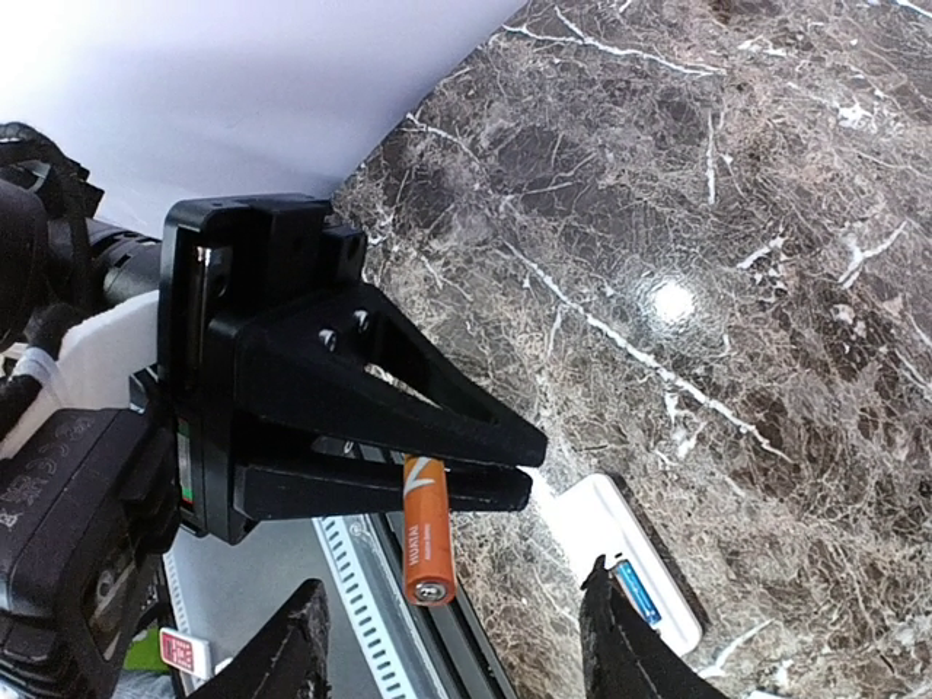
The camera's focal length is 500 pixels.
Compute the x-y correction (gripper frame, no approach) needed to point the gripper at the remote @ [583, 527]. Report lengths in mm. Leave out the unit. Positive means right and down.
(+81, +140)
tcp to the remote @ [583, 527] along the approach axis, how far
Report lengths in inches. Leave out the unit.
6.1
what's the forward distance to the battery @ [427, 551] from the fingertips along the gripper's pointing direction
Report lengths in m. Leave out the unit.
0.006
